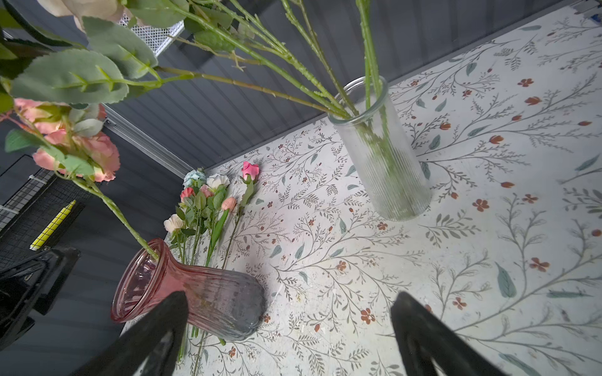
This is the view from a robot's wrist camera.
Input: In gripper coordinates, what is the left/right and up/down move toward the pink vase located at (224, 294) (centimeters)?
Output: 10.1 centimeters to the left; 21.0 centimeters down
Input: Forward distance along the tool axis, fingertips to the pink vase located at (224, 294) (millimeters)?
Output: 164 millimeters
